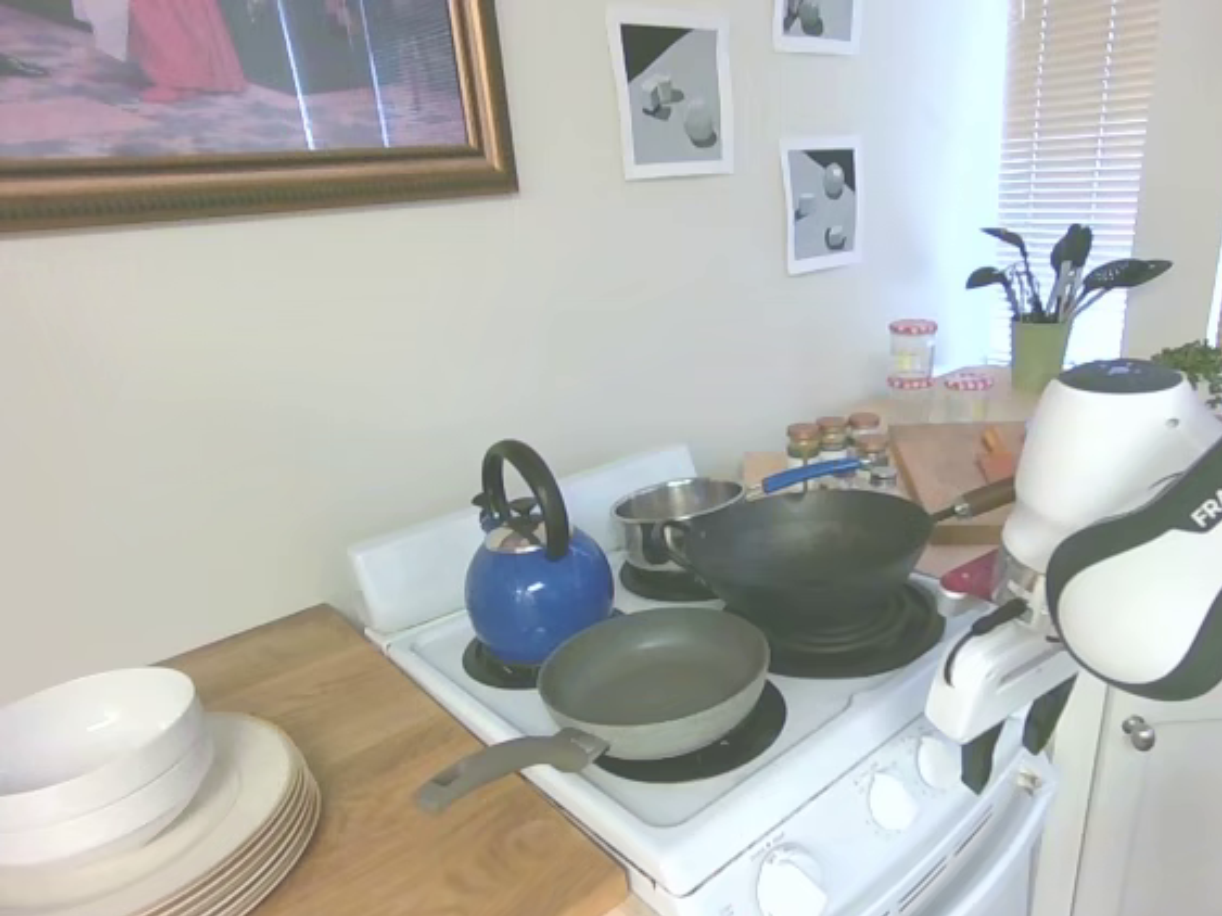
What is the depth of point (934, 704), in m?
0.597
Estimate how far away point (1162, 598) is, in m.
0.407
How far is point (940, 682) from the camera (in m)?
0.587
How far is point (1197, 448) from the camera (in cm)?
47.8
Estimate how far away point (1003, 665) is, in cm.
57.2
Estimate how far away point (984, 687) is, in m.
0.571
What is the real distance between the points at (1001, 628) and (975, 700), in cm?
5.1
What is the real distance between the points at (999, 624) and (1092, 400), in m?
0.160
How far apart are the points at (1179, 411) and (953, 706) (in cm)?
23.4
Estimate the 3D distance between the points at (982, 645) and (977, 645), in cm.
0.3
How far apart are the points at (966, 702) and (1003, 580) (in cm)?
8.7
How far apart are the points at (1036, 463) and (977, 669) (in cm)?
14.0
